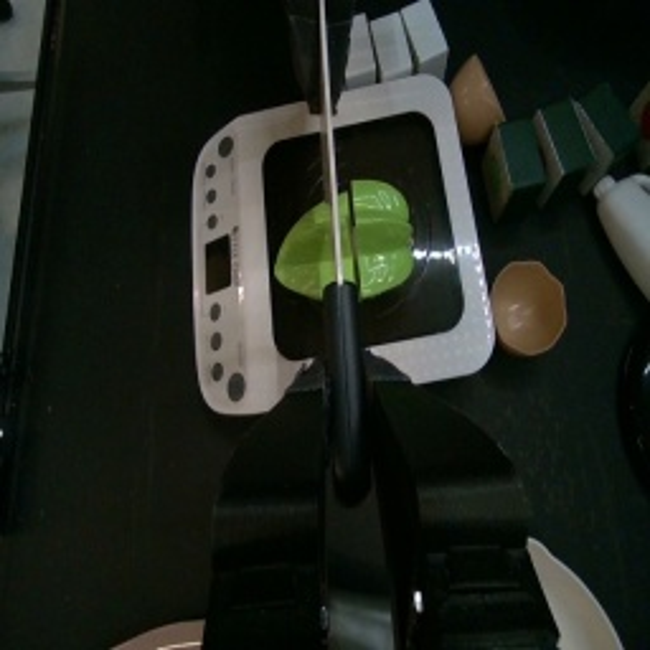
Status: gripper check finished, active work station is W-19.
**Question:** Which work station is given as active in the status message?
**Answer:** The active work station is W-19.

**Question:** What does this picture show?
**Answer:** A black gripper holds a knife by its handle over a green object on a white appliance with a black top and a row of buttons.

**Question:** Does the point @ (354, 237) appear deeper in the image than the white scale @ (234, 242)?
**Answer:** no

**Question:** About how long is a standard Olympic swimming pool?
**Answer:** 50 metres

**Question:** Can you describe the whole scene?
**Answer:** A black gripper reaches over a dark surface, holding a knife above a bright green item that sits on a white device with a black top. Around the device are small white and green blocks, two tan cups or bowls, and a white bottle-like object. Parts of other pale, rounded items show along the bottom edge.

